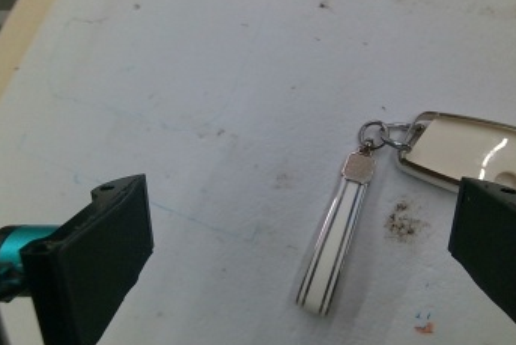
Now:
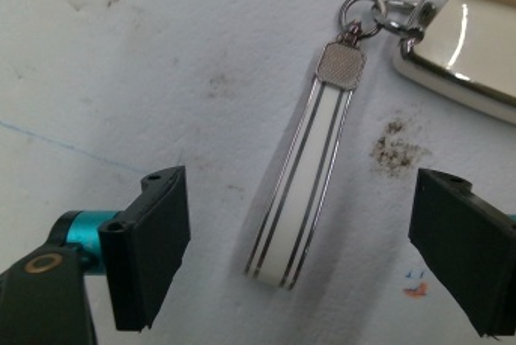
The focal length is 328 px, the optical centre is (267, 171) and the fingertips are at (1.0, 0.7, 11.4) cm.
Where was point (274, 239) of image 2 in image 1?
[315, 278]
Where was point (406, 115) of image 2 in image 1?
[410, 198]
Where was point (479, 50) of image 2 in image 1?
[455, 155]
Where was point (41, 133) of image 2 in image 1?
[177, 210]
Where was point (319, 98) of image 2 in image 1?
[345, 189]
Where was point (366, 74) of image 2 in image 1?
[378, 172]
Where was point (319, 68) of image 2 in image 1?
[345, 169]
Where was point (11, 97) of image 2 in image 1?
[162, 189]
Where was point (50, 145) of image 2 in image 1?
[181, 218]
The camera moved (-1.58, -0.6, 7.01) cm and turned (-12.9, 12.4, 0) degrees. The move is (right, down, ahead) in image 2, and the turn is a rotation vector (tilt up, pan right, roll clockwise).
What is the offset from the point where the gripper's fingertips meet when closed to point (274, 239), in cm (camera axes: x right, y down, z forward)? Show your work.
Match in image 1: (315, 278)
Lens distortion: small
Without the rotation = (315, 278) rotated by (12.9, -12.4, 0) degrees = (243, 200)
Disparity in y = 200 - 239 = -39 px
Pixels from centre = 200 - 171 = 29 px
Depth = (focal length × move down - pixels from centre × move ahead) / disparity = (328 × (-0.6) - 29 × 7.01) / (-39) = (-196.8 - 203.29) / (-39) = -400.09 / (-39) = 10.3 cm
Right of the camera = (x - centre x) × depth / focal length = (274 - 267) × 10.3 / 328 = 0.2 cm
Down from the camera = (y - centre y) × depth / focal length = (239 - 171) × 10.3 / 328 = 2.1 cm
From the fingertips = (right, down, depth) - fingertips = (0.2, 2.1, 10.3) - (1.0, 0.7, 11.4) = (-0.8, 1.4, -1.1) cm
Would the fingertips close on that exact spot? maybe
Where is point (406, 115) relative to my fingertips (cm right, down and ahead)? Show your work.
Match in image 1: (410, 198)
Lens distortion: small
Without the rotation = (410, 198) rotated by (12.9, -12.4, 0) degrees = (332, 124)
Disparity in x = 332 - 406 = -74 px
Pixels from centre = 332 - 267 = 65 px
Depth = (focal length × move right - pixels from centre × move ahead) / disparity = (328 × (-1.58) - 65 × 7.01) / (-74) = (-518.24 - 455.65) / (-74) = -973.89 / (-74) = 13.2 cm
Right of the camera = (x - centre x) × depth / focal length = (406 - 267) × 13.2 / 328 = 5.6 cm
Down from the camera = (y - centre y) × depth / focal length = (115 - 171) × 13.2 / 328 = -2.3 cm
From the fingertips = (right, down, depth) - fingertips = (5.6, -2.3, 13.2) - (1.0, 0.7, 11.4) = (4.6, -3.0, 1.8) cm
Would the fingertips close on that exact spot? no
